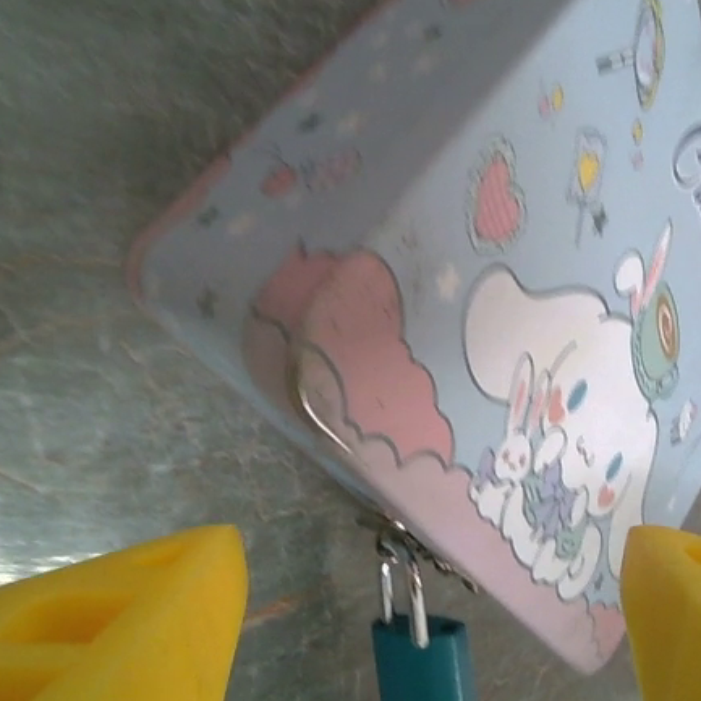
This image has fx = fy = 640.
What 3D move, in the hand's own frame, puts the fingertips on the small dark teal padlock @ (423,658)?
0.1 inches left, 2.8 inches down, 1.4 inches forward
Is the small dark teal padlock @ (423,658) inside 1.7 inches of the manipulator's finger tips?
no
